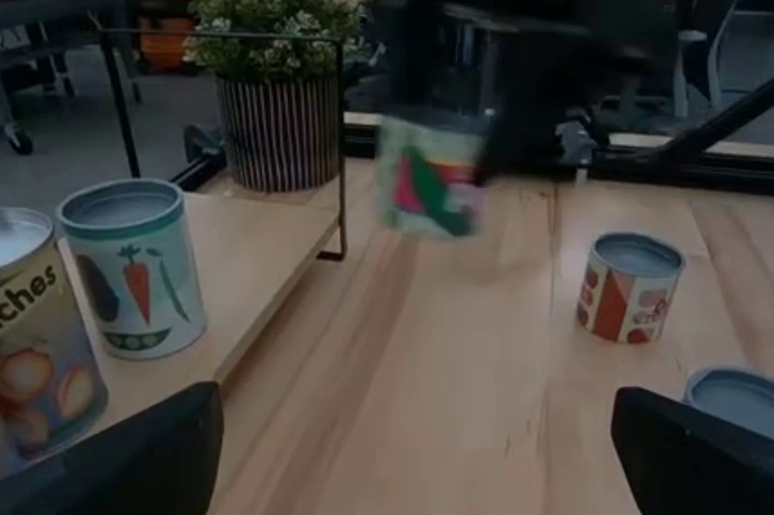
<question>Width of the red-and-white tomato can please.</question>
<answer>~6.2 cm</answer>
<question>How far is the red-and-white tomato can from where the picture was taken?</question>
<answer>~41.4 cm</answer>
